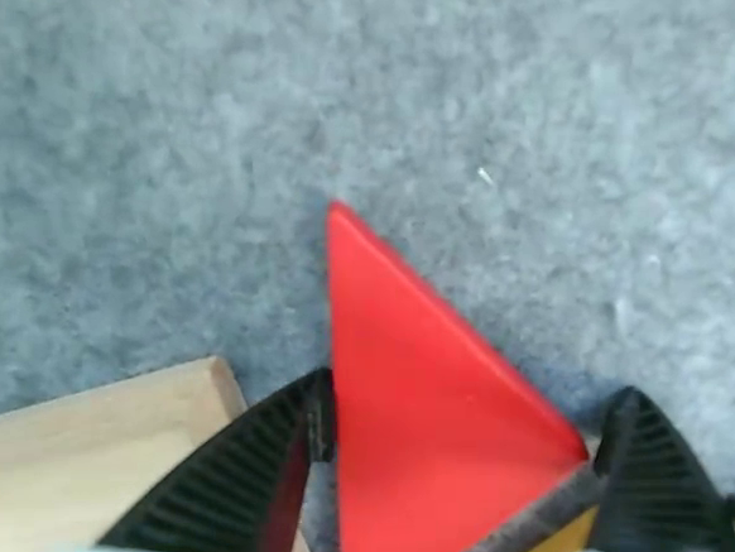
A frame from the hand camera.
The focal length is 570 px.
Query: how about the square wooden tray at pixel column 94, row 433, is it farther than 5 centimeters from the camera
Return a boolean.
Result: True
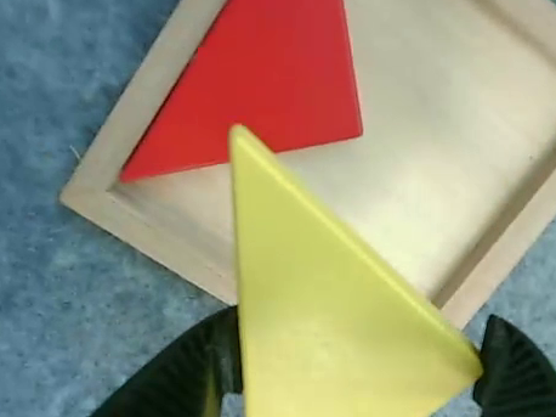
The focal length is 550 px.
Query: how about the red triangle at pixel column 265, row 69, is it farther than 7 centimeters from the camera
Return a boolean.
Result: True
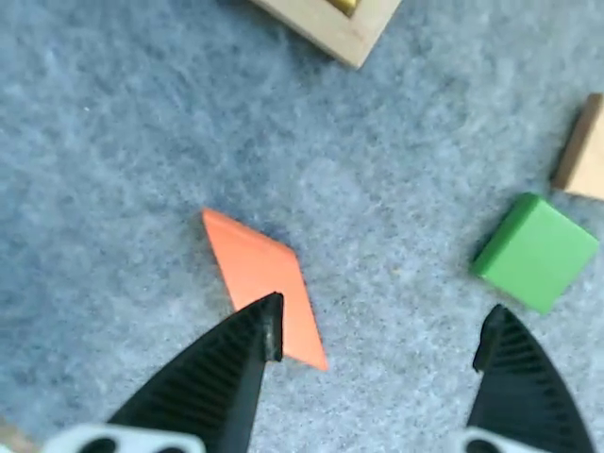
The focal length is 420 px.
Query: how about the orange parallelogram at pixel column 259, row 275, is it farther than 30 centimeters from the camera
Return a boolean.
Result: False
